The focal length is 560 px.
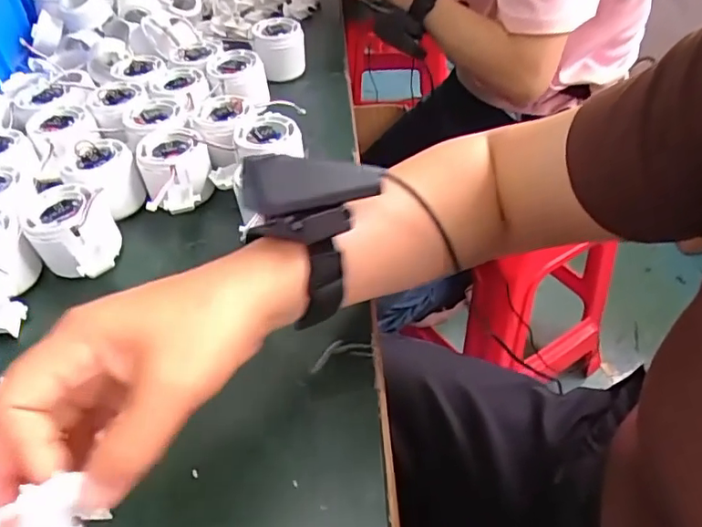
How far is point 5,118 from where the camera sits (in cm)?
53.3

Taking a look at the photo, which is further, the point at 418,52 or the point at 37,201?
the point at 418,52

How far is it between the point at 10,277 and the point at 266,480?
240mm

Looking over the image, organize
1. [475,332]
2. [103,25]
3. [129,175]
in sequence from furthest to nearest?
[475,332]
[103,25]
[129,175]

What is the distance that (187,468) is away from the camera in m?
0.320

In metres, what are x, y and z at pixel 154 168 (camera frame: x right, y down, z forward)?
(-0.160, -0.077, 0.457)

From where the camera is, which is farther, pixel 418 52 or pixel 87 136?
pixel 418 52

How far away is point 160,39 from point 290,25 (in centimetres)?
14.8

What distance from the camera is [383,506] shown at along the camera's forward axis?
302 millimetres

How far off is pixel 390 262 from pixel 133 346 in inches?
6.14

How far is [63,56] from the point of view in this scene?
666 mm

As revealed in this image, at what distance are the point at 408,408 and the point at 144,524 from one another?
0.901ft

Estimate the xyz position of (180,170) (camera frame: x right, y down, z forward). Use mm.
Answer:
(-142, -77, 466)

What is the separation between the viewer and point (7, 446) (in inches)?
8.97

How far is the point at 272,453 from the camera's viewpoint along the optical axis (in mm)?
326

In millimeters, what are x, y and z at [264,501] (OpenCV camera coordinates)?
(-47, 130, 308)

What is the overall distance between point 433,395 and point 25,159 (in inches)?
16.50

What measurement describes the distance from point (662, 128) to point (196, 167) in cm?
34.8

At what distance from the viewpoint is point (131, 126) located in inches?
19.94

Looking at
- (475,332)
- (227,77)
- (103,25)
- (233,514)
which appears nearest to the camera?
(233,514)

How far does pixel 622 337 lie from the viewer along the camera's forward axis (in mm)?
1311

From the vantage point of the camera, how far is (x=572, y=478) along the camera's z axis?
1.435 feet

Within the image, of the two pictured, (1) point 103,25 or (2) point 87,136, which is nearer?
(2) point 87,136
